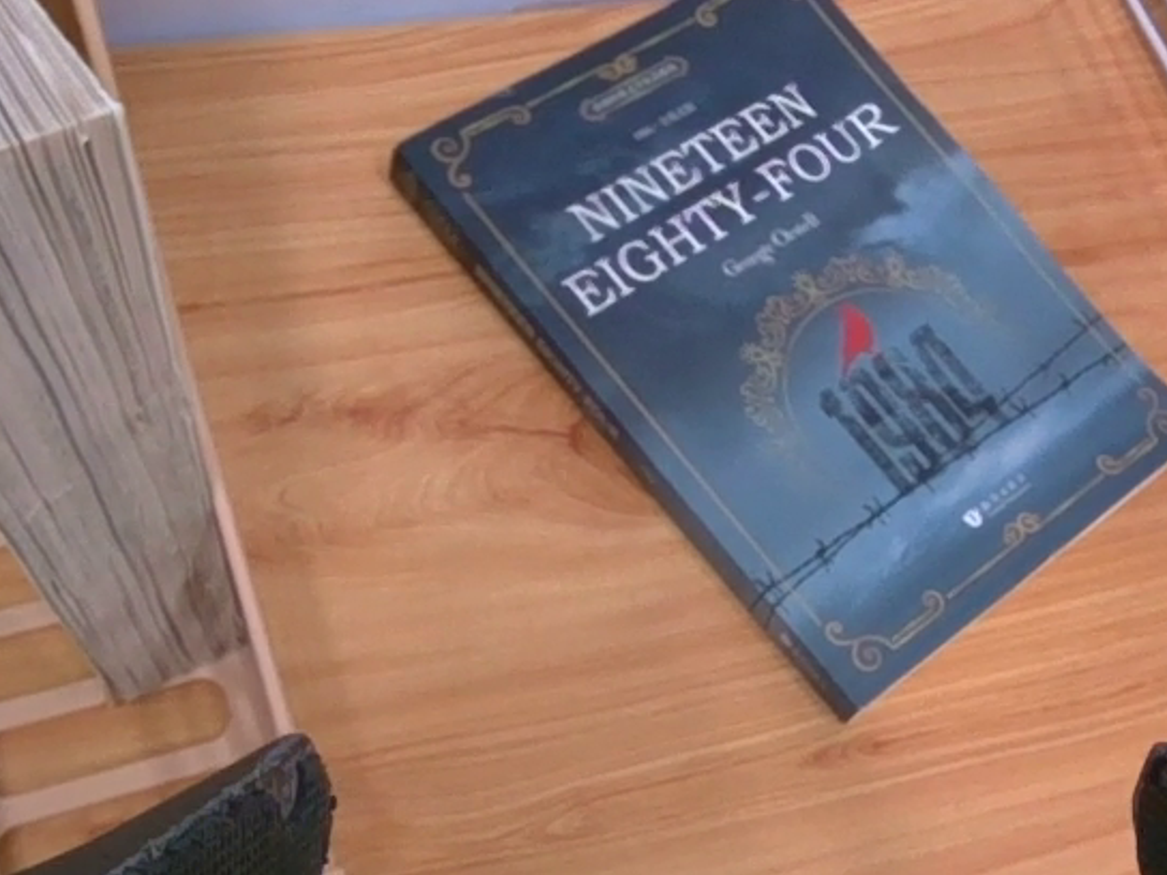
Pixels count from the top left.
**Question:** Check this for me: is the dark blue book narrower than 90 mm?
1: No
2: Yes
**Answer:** 1

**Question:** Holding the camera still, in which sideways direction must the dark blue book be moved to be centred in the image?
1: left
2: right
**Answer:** 1

